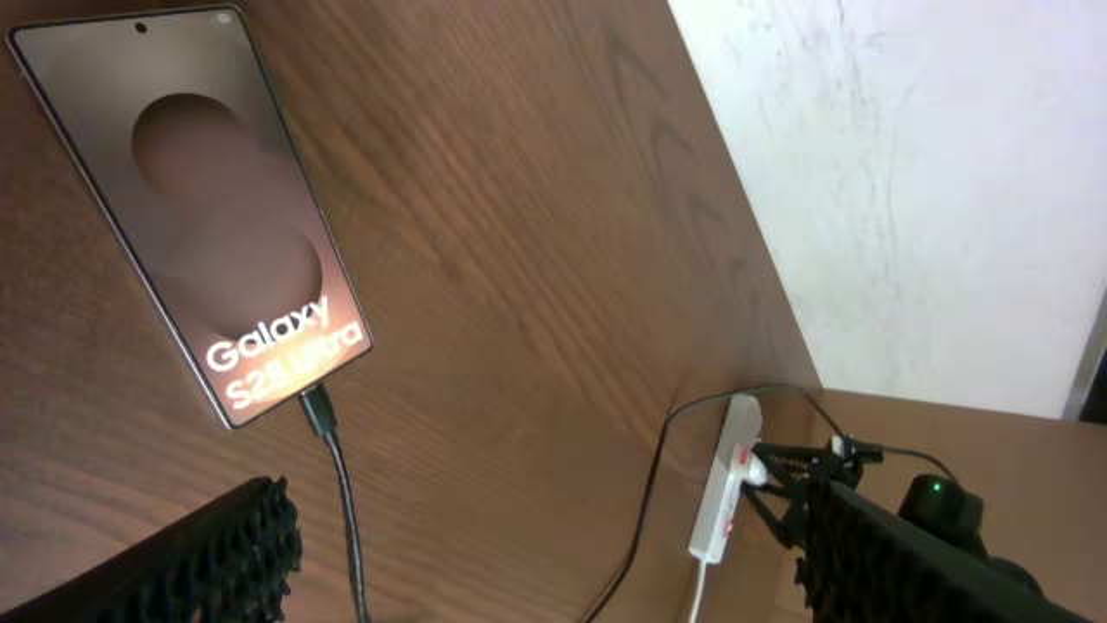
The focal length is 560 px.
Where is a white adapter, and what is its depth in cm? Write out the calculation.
Position in the image: (735, 466)
Opposite edges: (713, 562), (757, 404)
Size in pixels = √((757 − 713)² + (562 − 404)²) = 164 px
True size ≈ 19.9 cm
Depth = focal length × true size ÷ size in pixels = 560 × 19.9 ÷ 164 = 68.0 cm
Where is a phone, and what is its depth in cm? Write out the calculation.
Position in the image: (151, 85)
Opposite edges: (116, 233), (289, 135)
Size in pixels = √((289 − 116)² + (233 − 135)²) = 199 px
True size ≈ 7.7 cm
Depth = focal length × true size ÷ size in pixels = 560 × 7.7 ÷ 199 = 21.7 cm
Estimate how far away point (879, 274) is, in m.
0.751
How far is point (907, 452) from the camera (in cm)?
96.9
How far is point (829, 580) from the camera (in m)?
0.095
